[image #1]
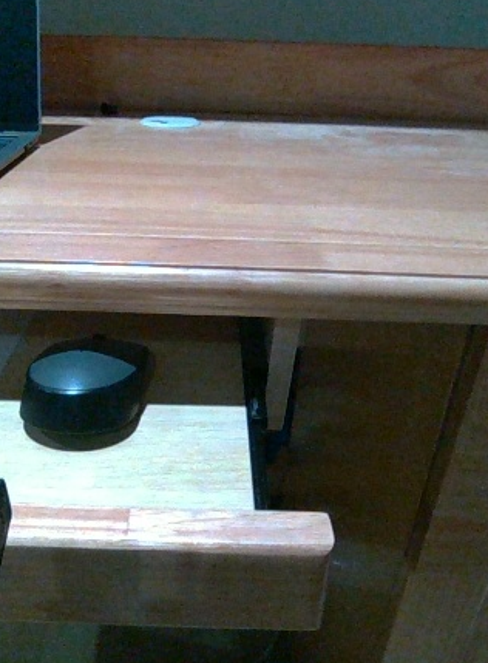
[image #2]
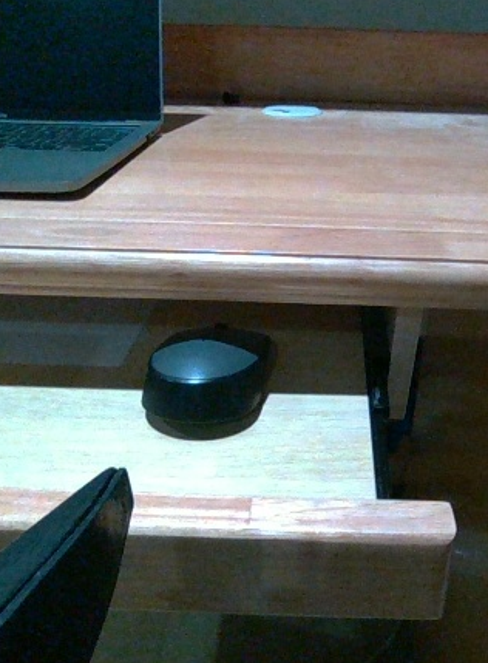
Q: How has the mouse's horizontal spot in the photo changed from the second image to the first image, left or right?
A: left
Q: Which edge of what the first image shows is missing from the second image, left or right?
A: right
